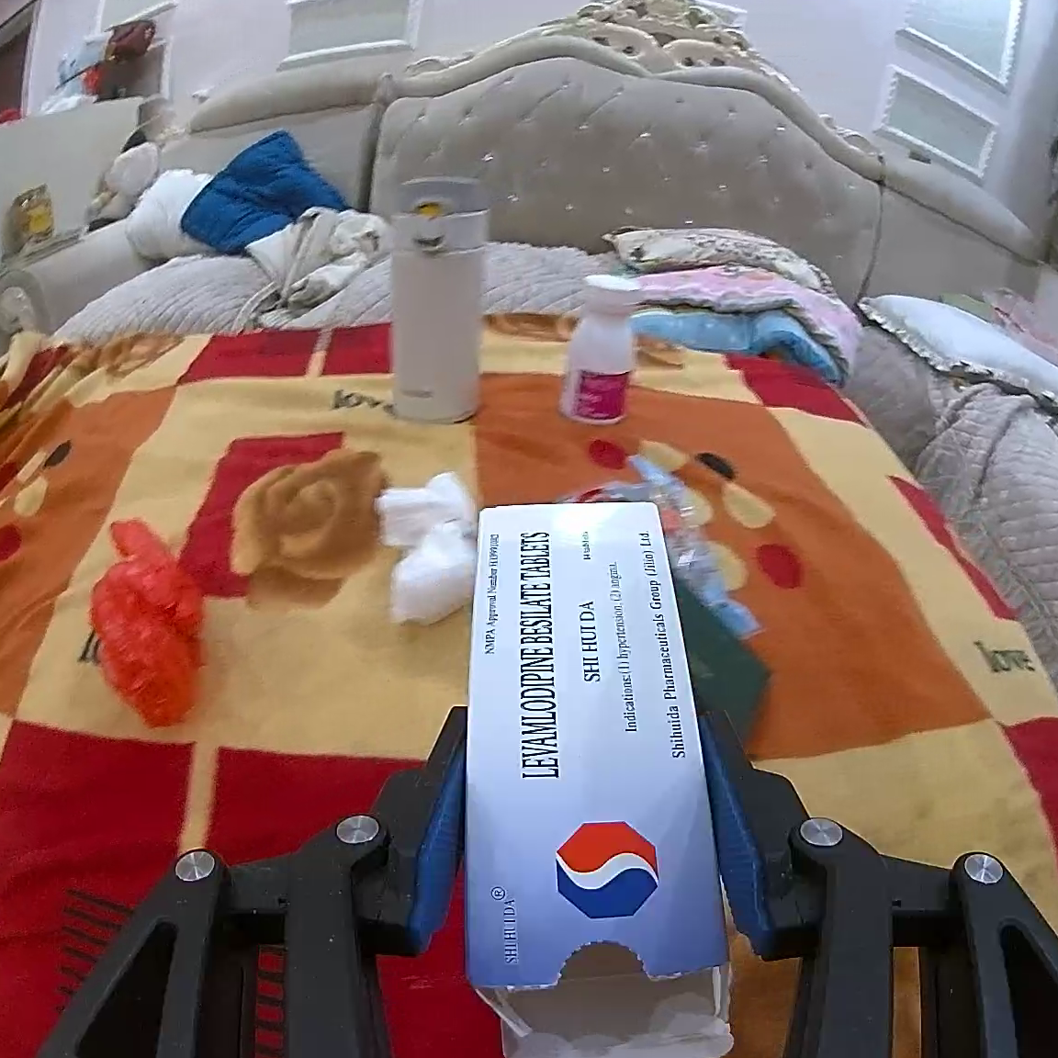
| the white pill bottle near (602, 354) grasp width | 4.8 centimetres |
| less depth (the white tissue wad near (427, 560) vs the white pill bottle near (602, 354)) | The white tissue wad |
